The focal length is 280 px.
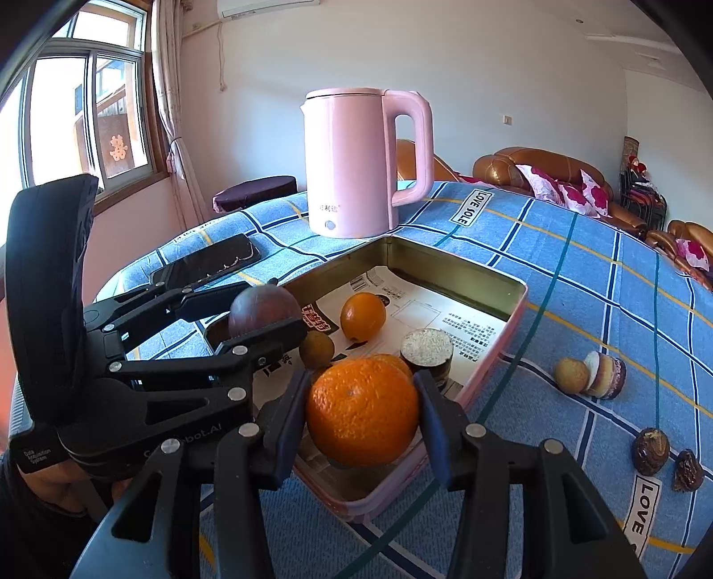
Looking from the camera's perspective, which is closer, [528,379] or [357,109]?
[528,379]

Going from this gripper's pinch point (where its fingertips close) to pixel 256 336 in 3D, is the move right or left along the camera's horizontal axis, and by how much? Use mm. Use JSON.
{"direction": "left", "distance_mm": 52}

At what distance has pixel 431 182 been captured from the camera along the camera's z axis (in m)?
0.335

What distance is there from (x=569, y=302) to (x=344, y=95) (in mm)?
358

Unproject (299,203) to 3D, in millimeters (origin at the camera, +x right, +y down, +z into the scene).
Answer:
(-108, -184, 458)

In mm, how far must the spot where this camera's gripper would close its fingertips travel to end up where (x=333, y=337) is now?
93

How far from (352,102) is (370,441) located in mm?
356

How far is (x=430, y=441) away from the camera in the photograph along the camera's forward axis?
8.4cm

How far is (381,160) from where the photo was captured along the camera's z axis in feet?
1.083

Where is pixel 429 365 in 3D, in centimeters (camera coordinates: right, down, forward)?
(4.0, 3.4, 15.2)

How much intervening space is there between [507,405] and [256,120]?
234.4cm

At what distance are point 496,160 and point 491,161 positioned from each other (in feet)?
0.167

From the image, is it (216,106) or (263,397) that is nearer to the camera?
(263,397)

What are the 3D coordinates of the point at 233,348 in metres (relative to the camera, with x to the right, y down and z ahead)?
(-0.057, 0.019, 0.114)

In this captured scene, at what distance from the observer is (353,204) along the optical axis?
35.4 centimetres

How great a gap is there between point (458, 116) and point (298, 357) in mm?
2582

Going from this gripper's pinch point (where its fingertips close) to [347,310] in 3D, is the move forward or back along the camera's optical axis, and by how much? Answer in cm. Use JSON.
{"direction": "forward", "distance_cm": 7.5}

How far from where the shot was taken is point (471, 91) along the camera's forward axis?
68.14 inches

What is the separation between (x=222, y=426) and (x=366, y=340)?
142 millimetres

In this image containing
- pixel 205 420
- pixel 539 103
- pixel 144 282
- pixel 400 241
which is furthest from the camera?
pixel 539 103

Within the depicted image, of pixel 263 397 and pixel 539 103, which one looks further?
pixel 539 103

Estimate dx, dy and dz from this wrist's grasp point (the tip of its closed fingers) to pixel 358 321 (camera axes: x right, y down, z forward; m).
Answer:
(-0.002, -0.026, 0.069)

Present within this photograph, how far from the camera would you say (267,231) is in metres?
0.398

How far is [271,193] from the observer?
161.5cm

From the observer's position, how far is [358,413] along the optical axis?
0.296 feet

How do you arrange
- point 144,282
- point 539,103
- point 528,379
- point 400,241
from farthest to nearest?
point 539,103
point 144,282
point 400,241
point 528,379

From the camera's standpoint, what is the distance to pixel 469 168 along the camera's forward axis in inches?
86.09
